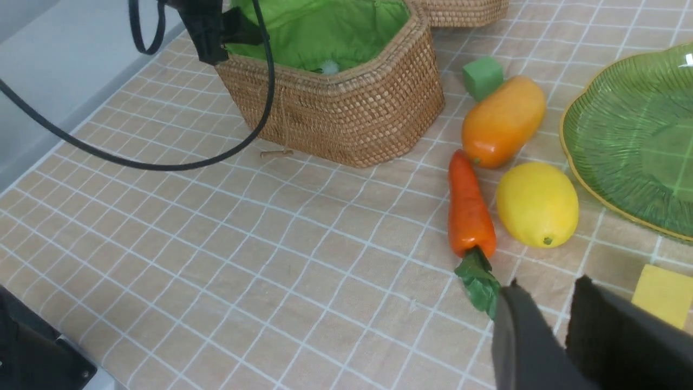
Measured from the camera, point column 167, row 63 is 912 millimeters away.
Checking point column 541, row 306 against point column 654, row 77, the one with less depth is point column 541, row 306.
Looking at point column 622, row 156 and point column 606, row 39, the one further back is point column 606, row 39.
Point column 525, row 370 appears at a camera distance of 81 millimeters.
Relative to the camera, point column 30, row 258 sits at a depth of 666 millimeters.
